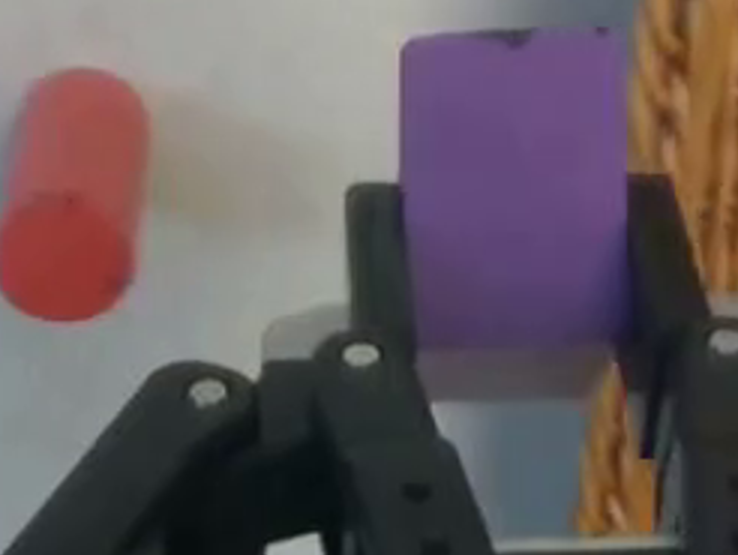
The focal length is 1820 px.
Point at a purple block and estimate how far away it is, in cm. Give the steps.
Position in the image: (514, 115)
Edge pixels: (511, 33), (516, 348)
Apparent span = sqrt((516 - 511)^2 + (348 - 33)^2) = 315 px
Physical span: about 3.6 cm
Distance = focal length * physical span / apparent span = 1820 * 3.6 / 315 = 20.8 cm
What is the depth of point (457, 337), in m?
0.21
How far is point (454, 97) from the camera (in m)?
0.21
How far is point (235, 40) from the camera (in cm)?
39.7
